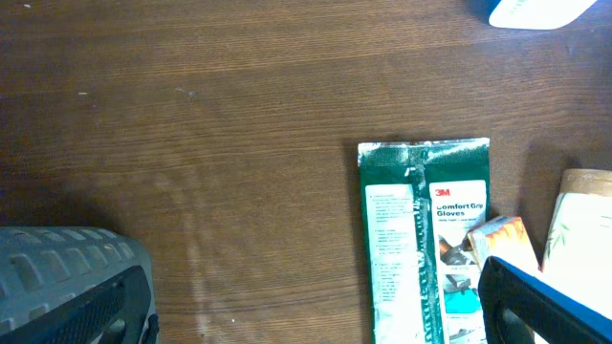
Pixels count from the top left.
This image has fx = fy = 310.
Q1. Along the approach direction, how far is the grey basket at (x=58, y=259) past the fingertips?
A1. 101 mm ahead.

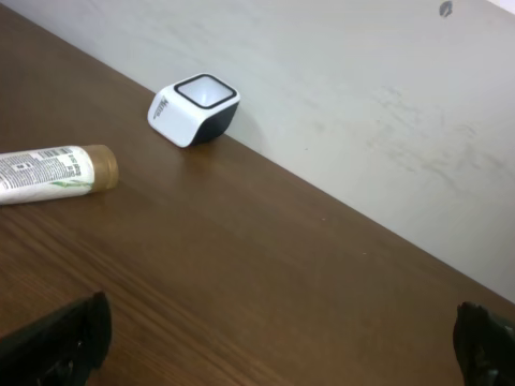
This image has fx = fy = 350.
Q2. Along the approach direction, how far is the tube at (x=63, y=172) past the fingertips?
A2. 212 mm ahead.

